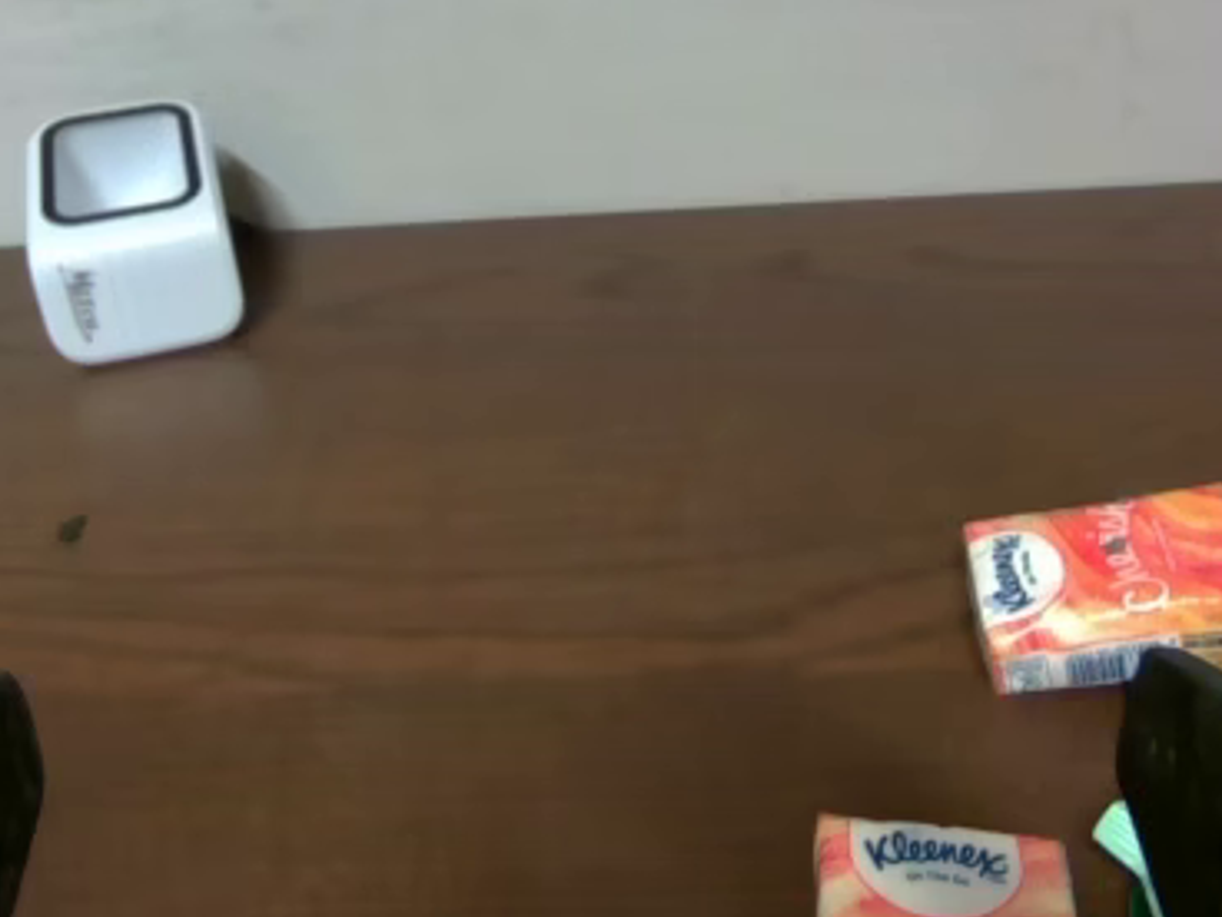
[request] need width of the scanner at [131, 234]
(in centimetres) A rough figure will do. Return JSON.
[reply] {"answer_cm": 9}
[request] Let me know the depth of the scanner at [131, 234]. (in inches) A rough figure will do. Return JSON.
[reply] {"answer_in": 19}
